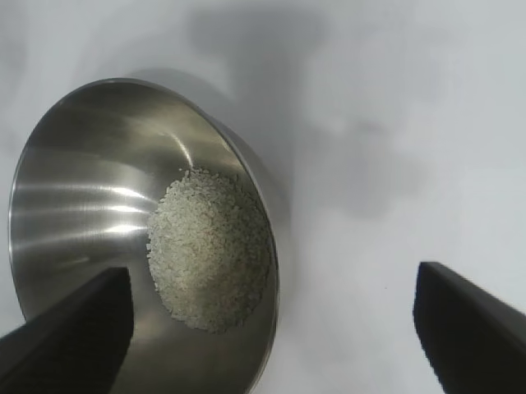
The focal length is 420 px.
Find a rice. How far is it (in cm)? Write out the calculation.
Location: (207, 226)
Opposite edges: (208, 171), (208, 331)
Span in pixels = 331 − 171 = 160 px
Real span ≈ 11.3 cm
Distance = focal length × real span / span in pixels = 420 × 11.3 / 160 = 29.7 cm
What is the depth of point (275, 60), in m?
0.284
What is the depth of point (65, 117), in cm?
25.8
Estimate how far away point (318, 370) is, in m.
0.278
